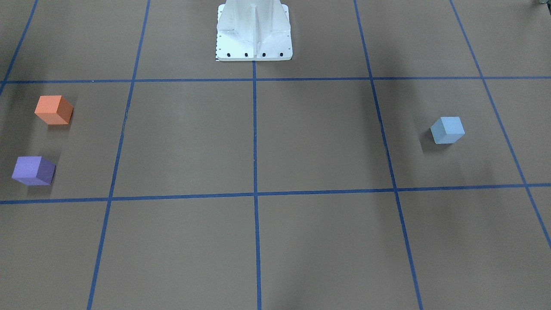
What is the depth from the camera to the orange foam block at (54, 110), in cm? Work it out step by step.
True span: about 8.4 cm
Edges: (54, 95), (54, 124)
Span in the image = 124 - 95 = 29 px
Focal length: about 300 px
Depth = focal length * true span / span in the image = 300 * 8.4 / 29 = 86.9 cm
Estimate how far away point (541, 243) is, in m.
0.812
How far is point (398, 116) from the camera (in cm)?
96.6
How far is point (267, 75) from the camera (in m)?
1.010
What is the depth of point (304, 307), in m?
0.723
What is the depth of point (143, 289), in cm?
72.3
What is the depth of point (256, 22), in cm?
94.7
